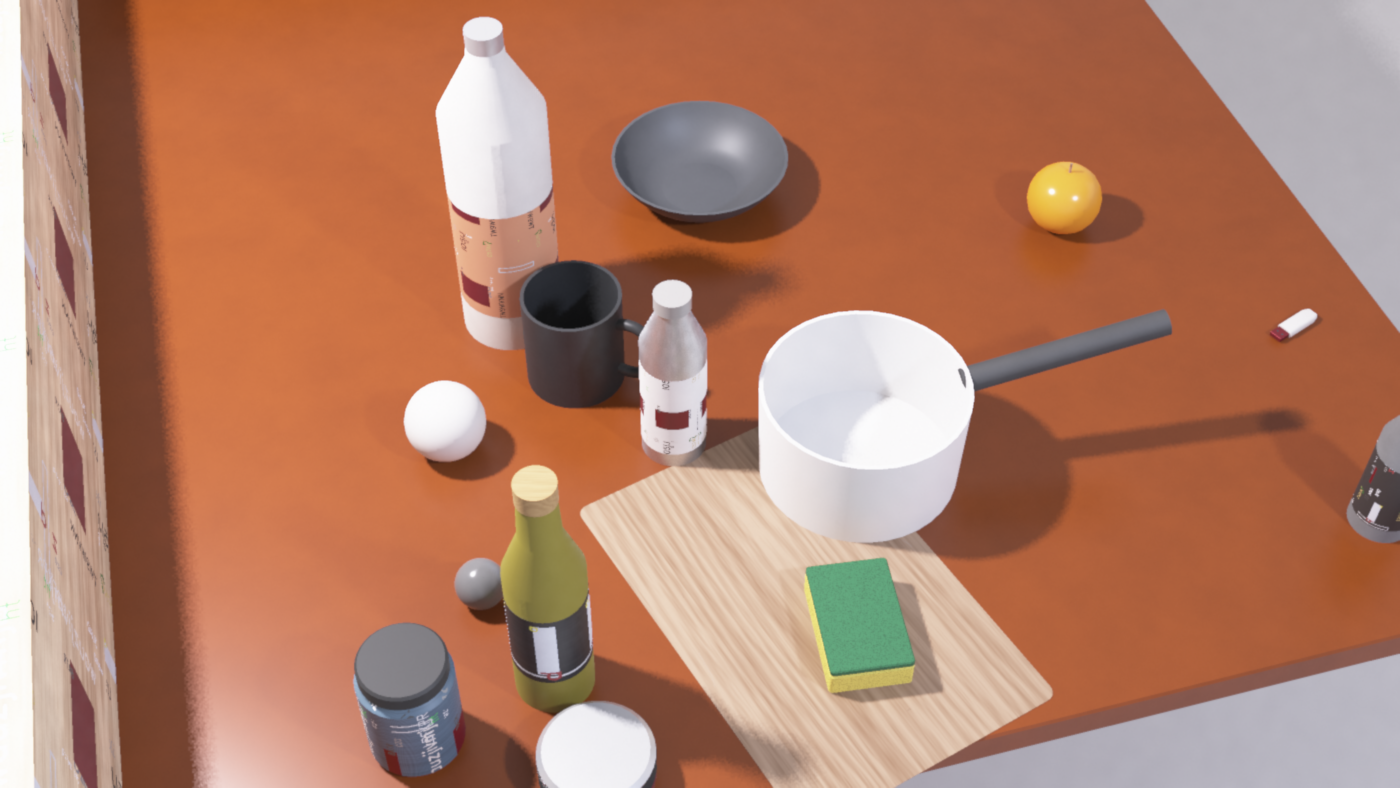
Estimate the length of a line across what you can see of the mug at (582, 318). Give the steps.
True size ≈ 12.5 cm
Edge pixels: (576, 260), (591, 405)
Size in the image = √((591 − 576)² + (405 − 260)²) = 146 px
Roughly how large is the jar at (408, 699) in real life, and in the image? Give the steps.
True size ≈ 11.3 cm
Edge pixels: (393, 624), (423, 774)
Size in the image = √((423 − 393)² + (774 − 624)²) = 153 px
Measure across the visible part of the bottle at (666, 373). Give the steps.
True size ≈ 5.2 cm
Edge pixels: (640, 373), (706, 373)
Size in the image = 706 − 640 = 66 px
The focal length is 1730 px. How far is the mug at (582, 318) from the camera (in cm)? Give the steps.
Distance = focal length × true size ÷ size in the image = 1730 × 12.5 ÷ 146 = 148.1 cm
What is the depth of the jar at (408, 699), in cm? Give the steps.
Distance = focal length × true size ÷ size in the image = 1730 × 11.3 ÷ 153 = 127.8 cm
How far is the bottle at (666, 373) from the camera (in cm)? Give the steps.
Distance = focal length × true size ÷ size in the image = 1730 × 5.2 ÷ 66 = 136.3 cm
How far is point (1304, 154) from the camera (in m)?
3.070
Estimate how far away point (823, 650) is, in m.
1.290
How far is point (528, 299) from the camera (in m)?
1.461
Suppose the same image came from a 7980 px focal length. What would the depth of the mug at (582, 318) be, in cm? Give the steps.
Distance = focal length × true size ÷ size in the image = 7980 × 12.5 ÷ 146 = 683.2 cm
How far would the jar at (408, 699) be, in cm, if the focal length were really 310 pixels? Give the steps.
Distance = focal length × true size ÷ size in the image = 310 × 11.3 ÷ 153 = 22.9 cm
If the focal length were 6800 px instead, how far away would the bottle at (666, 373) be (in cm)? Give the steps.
Distance = focal length × true size ÷ size in the image = 6800 × 5.2 ÷ 66 = 535.8 cm
